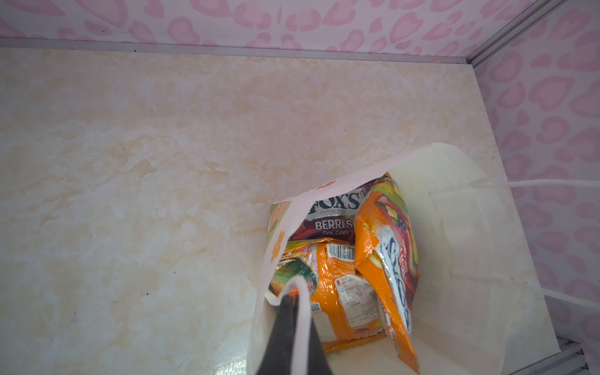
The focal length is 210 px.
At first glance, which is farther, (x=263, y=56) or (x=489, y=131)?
(x=489, y=131)

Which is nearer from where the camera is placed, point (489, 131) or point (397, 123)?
point (397, 123)

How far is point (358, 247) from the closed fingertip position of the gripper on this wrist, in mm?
100

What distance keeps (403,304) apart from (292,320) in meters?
0.147

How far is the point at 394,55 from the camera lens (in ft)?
1.750

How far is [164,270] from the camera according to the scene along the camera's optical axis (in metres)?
0.338

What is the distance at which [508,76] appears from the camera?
583 mm

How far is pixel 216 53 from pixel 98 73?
0.206 m

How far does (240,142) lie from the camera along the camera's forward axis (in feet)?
1.320

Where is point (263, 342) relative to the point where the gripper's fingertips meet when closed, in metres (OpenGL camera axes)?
(-0.025, -0.064, -0.070)

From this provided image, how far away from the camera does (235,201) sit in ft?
1.251

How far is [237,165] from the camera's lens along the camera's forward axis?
0.393 meters

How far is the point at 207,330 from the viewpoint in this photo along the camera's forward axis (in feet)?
1.101

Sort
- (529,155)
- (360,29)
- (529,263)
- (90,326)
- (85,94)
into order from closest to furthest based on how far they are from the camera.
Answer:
(90,326) < (85,94) < (360,29) < (529,263) < (529,155)

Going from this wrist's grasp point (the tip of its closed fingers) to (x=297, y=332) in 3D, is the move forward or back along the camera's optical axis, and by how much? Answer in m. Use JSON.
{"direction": "back", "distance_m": 0.024}

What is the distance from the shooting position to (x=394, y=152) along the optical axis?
47.6cm

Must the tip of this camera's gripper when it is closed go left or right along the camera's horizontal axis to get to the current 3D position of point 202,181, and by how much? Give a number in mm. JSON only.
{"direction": "left", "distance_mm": 165}

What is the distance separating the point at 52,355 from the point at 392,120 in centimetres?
70.2

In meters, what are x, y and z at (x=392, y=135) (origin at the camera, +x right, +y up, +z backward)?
(0.227, 0.110, -0.484)

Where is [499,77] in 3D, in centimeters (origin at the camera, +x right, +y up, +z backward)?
(58.5, 29.3, -59.7)

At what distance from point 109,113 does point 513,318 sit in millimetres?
907

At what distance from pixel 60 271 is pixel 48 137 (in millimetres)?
199

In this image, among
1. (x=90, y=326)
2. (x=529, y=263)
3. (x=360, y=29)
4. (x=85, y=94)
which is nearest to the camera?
(x=90, y=326)

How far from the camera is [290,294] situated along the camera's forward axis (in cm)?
10.0

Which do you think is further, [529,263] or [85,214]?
[529,263]

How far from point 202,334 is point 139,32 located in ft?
1.714

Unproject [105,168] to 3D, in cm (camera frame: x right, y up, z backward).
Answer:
(-31.2, 2.8, -34.5)
